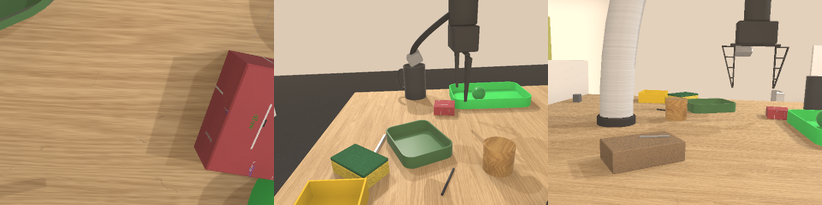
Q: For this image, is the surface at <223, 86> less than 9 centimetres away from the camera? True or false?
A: false
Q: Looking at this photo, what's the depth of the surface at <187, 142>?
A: roughly 20.2 centimetres
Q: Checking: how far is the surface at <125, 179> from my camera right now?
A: roughly 20.8 centimetres
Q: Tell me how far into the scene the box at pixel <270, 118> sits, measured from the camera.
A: roughly 17.1 centimetres
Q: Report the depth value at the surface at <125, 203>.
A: roughly 21.6 centimetres
